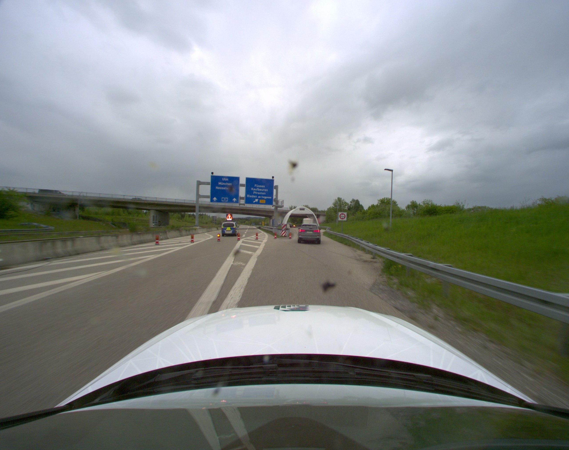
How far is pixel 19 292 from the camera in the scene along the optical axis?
5.03 metres

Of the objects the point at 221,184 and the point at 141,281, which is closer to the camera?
the point at 141,281

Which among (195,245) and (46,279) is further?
(195,245)

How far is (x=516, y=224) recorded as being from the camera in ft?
38.7

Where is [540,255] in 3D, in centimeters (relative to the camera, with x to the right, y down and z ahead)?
(800, 95, 655)

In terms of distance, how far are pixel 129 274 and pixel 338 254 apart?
30.2 ft

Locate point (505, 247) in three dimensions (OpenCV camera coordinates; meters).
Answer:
(8.68, 0.87, 8.26)

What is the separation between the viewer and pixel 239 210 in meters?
77.0

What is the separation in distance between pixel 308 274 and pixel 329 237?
20.6 metres

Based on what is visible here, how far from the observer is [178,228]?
91.0ft

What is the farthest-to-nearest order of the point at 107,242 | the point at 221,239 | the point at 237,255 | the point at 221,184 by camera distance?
the point at 221,184 > the point at 221,239 > the point at 107,242 > the point at 237,255

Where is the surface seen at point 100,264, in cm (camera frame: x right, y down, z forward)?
(-727, 153, 862)

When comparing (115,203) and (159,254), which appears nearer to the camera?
(159,254)

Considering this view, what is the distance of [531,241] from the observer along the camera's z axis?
8279 mm

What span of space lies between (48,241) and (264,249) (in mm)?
10010

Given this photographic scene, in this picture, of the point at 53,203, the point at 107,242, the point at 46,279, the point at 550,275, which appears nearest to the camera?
the point at 550,275

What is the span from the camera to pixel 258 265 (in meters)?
8.09

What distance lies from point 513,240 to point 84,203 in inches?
3052

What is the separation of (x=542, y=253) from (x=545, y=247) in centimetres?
126

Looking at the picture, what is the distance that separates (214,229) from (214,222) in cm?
579

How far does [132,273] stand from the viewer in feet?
22.7

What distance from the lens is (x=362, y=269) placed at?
294 inches

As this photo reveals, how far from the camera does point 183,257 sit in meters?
10.3
